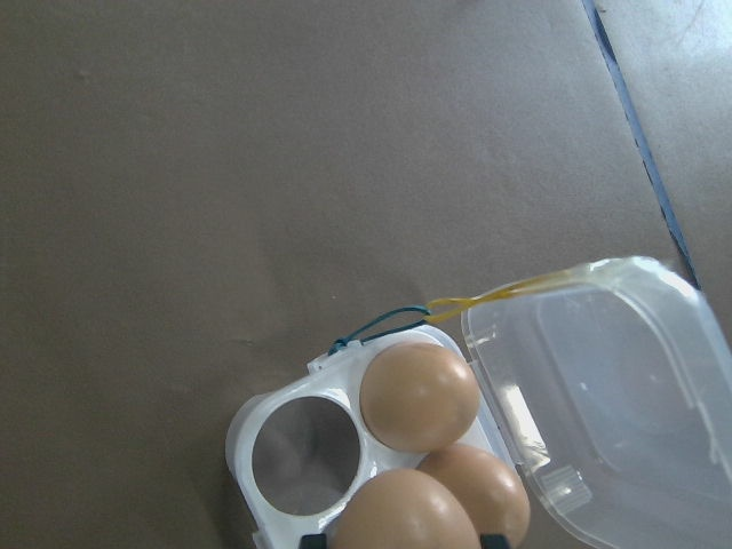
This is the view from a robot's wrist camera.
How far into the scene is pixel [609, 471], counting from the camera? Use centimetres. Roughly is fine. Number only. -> 23
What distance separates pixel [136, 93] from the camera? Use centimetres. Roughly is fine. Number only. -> 22
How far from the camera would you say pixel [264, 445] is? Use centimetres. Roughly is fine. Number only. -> 22
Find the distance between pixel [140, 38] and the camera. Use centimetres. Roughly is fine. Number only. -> 23
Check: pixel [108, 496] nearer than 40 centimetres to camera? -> Yep
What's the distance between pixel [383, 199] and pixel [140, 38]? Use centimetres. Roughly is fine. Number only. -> 13
